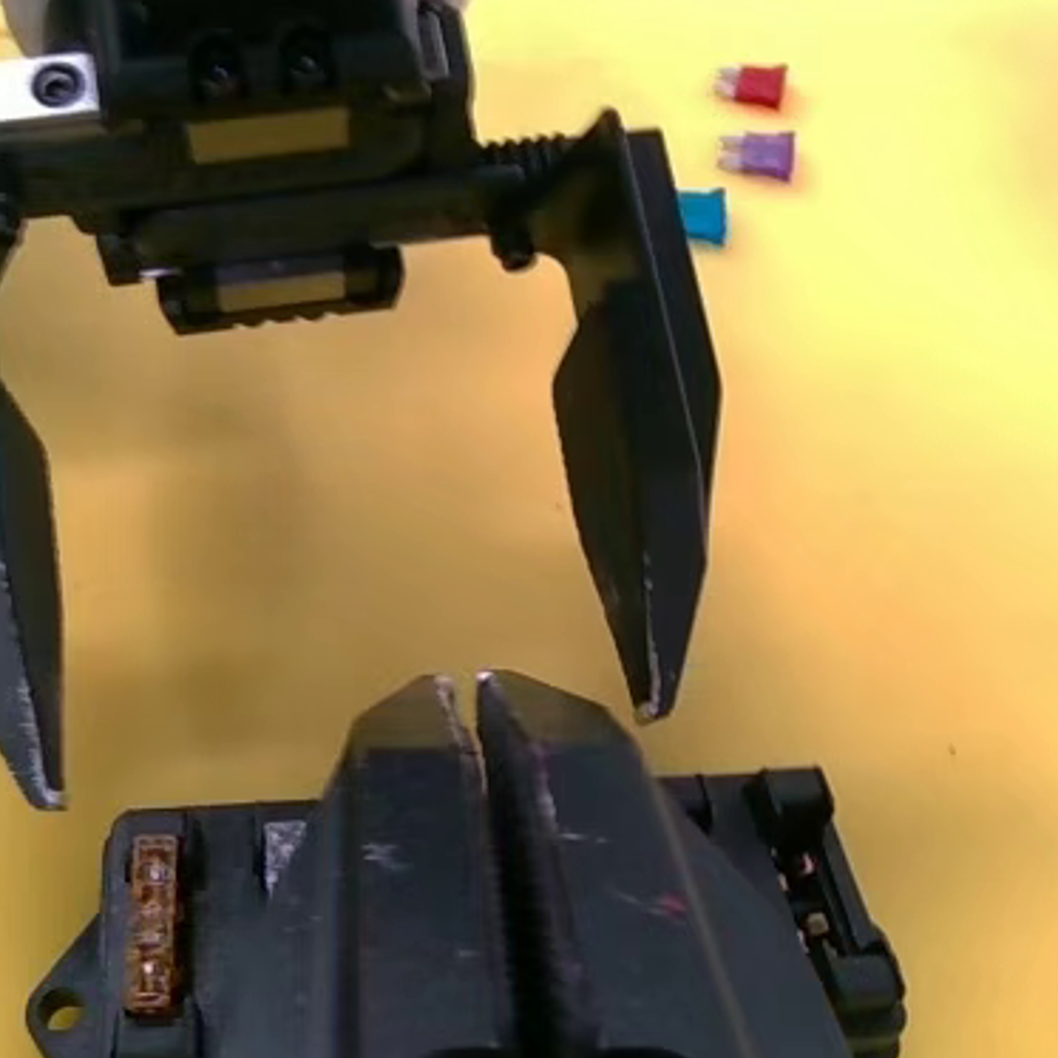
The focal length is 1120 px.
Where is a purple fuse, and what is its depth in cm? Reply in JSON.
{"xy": [755, 151], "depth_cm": 29.4}
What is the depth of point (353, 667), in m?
0.184
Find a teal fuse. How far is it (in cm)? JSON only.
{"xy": [704, 208], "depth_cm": 27.2}
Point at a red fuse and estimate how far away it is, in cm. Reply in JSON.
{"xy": [755, 86], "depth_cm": 31.4}
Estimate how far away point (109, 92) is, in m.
0.127
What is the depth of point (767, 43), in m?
0.341
